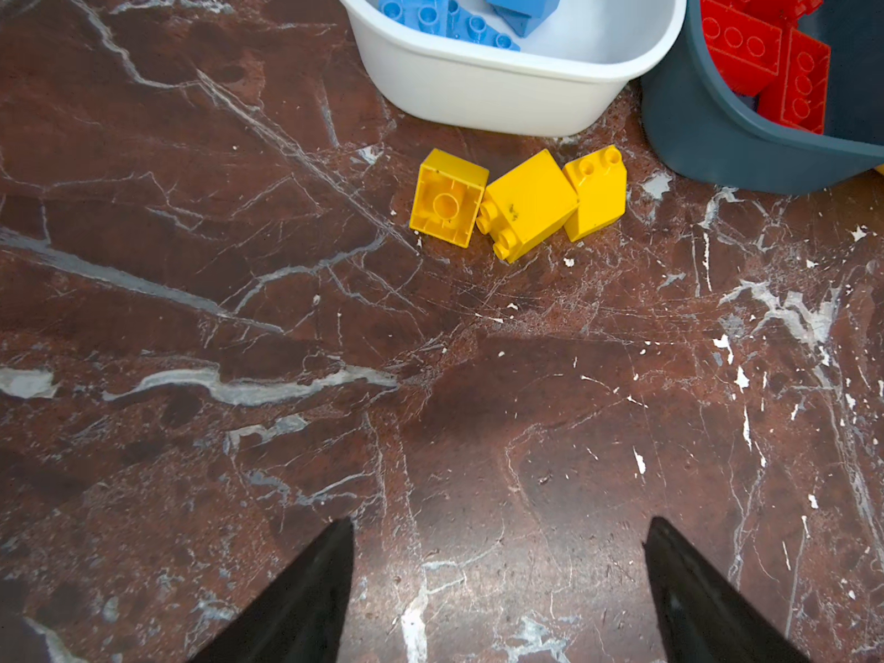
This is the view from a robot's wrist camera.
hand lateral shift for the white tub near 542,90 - 2cm right.
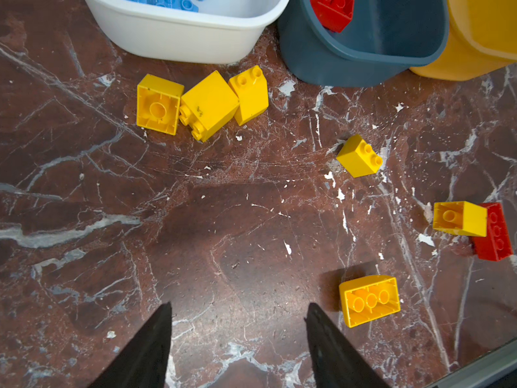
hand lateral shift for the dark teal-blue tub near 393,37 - 18cm right.
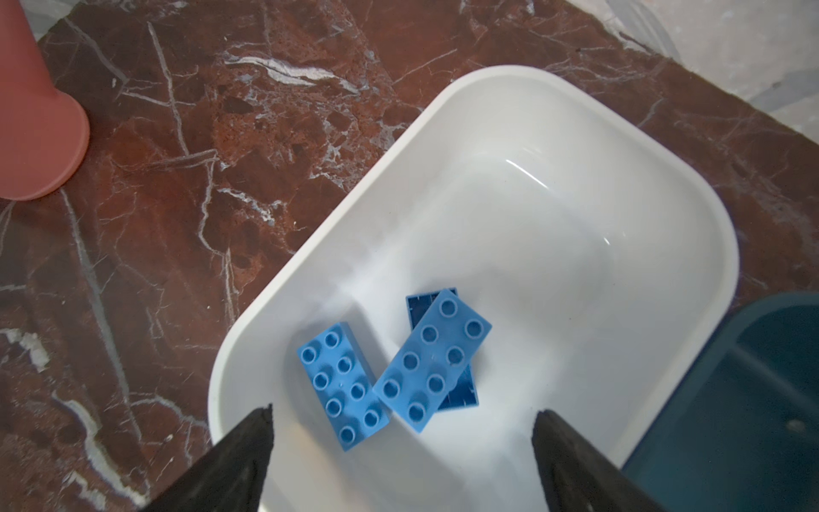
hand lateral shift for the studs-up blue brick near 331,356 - 4cm left.
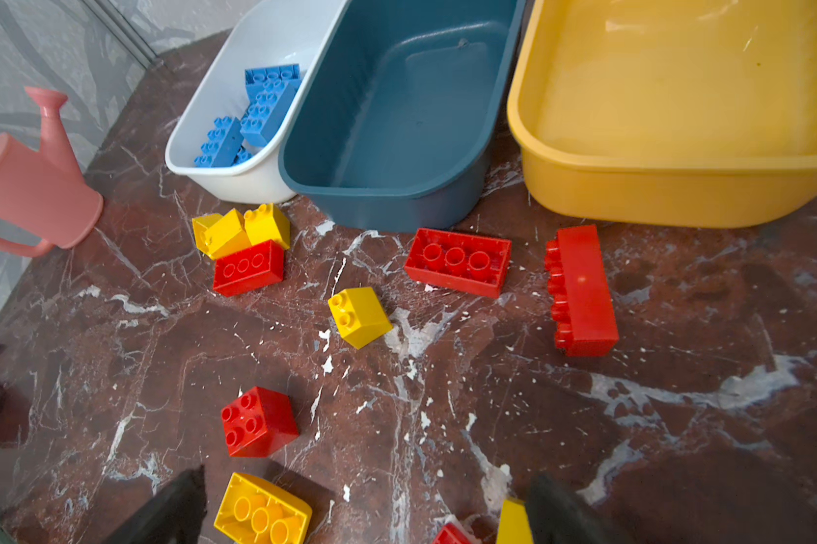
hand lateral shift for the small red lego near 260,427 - 7cm left.
